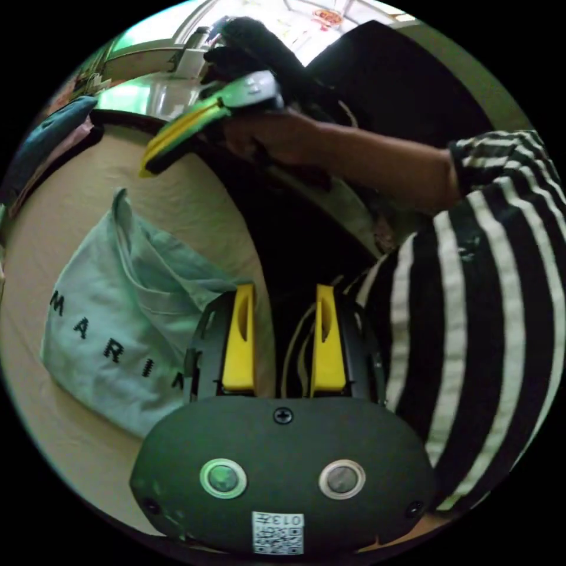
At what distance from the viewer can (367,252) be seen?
398 mm
